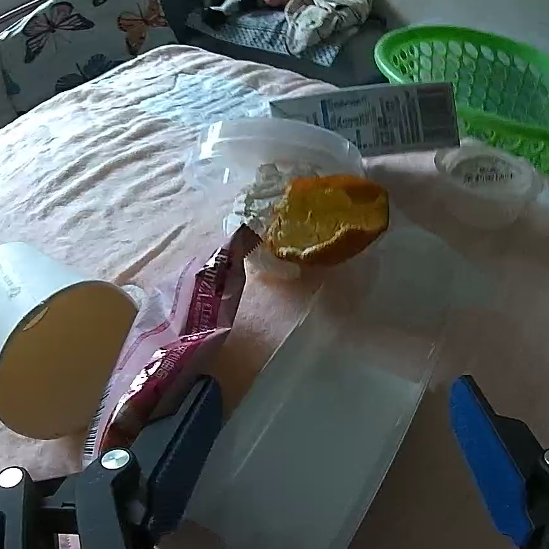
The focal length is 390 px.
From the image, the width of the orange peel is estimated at 5 cm.
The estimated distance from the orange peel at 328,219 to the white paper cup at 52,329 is 11 cm.
